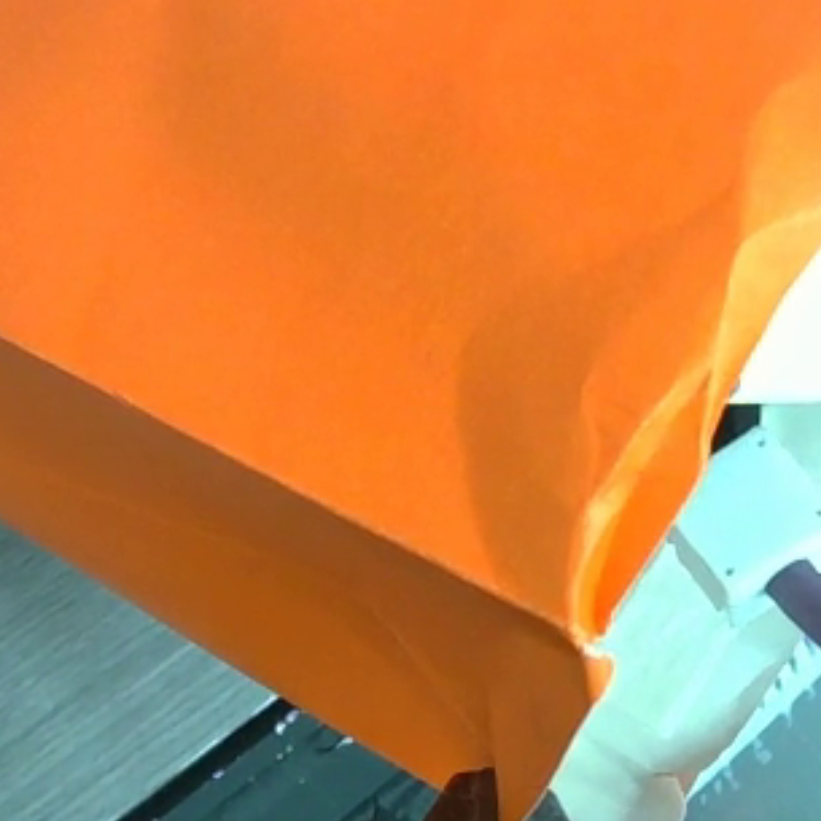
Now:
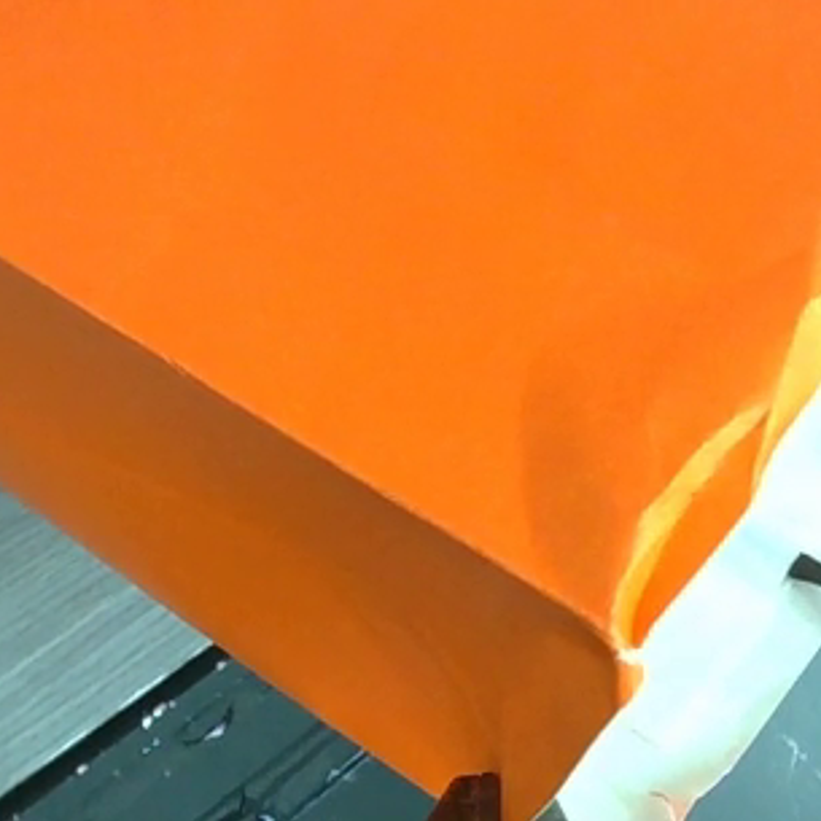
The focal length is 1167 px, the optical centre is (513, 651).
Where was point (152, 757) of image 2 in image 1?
[285, 764]
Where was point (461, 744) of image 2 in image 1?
moved
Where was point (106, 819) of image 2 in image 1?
out of view
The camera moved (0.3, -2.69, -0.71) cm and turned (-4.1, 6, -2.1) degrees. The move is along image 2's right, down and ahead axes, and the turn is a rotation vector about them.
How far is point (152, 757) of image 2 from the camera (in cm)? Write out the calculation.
Match in image 1: (285, 764)
Lens distortion: small
Corrected for the turn = (285, 764) rotated by (4.1, -6, 2.1) degrees = (154, 671)
Disparity in y = 671 - 757 = -86 px
Pixels from centre = 671 - 651 = 20 px
Depth = (focal length * move down - pixels from centre * move ahead) / disparity = (1167 * (-2.69) - 20 * (-0.71)) / (-86) = (-3139.23 - (-14.2)) / (-86) = -3125.03 / (-86) = 36.3 cm
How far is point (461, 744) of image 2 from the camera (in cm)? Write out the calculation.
Match in image 1: it moved, so can't triangulate
Depth by eye: about 13.7 cm
